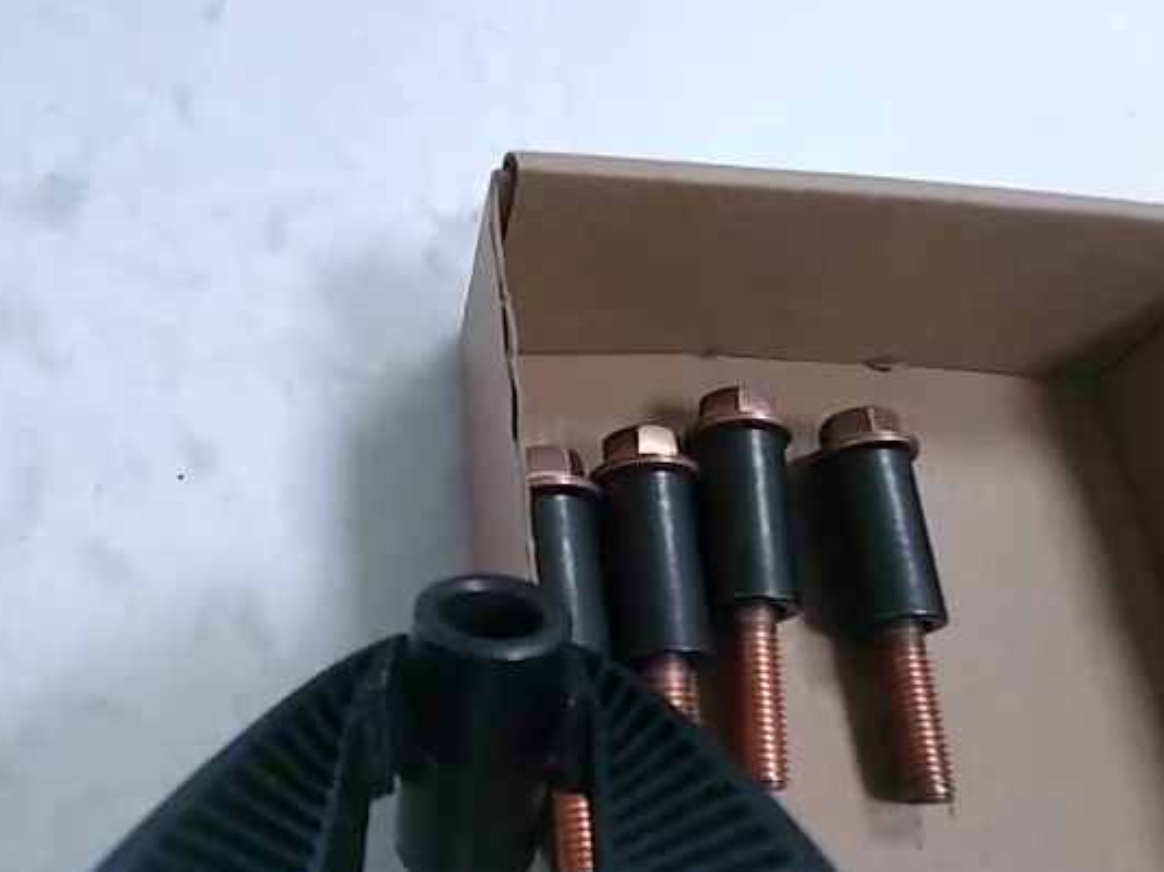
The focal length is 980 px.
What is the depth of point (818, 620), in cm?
19.8
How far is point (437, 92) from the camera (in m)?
0.238
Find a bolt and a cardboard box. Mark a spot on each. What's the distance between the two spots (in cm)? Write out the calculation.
Bolt: at (868, 452), depth ≈ 19.8 cm
Cardboard box: at (1027, 328), depth ≈ 21.4 cm
Offset in the image plane ≈ 4.9 cm
Depth offset = 21.4 − 19.8 = 1.6 cm
Distance = √(offset in the image plane² + depth offset²) = √(4.9² + 1.6²) = 5.2 cm
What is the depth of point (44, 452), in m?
0.182
